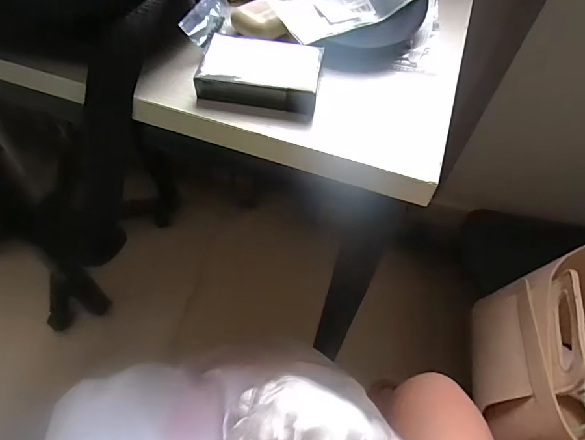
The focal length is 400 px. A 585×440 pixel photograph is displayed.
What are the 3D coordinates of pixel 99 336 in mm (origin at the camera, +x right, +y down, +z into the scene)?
(-469, 282, 970)

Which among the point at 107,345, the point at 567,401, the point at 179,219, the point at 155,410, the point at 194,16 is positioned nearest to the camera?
the point at 194,16

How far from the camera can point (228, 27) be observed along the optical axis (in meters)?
0.352

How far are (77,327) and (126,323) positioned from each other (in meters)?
0.110

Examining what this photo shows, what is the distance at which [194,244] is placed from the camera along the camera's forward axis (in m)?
1.082

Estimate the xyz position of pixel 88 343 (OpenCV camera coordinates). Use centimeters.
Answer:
(-48.8, 29.6, 95.2)

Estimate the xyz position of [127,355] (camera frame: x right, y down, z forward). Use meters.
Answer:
(-0.412, 0.339, 0.997)

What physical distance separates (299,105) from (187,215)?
85.9 cm

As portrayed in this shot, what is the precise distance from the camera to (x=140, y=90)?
300 millimetres

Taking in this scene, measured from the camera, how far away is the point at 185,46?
31.7 centimetres

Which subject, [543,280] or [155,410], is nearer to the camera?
[155,410]

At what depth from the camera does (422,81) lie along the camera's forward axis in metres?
0.328

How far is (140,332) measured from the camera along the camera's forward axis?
102.0cm

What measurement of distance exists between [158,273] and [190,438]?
760 millimetres

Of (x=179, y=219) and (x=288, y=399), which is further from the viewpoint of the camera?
(x=179, y=219)

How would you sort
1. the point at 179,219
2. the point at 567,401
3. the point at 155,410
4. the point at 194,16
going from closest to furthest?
the point at 194,16, the point at 155,410, the point at 567,401, the point at 179,219

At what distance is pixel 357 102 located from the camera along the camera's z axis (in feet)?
1.081

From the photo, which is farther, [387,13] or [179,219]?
[179,219]

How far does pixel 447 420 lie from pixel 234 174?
0.822 meters

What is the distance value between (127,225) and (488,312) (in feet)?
2.791

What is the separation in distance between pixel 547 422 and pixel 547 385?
0.041 meters

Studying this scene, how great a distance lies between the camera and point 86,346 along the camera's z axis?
0.950 m

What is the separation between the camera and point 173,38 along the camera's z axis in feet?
1.010
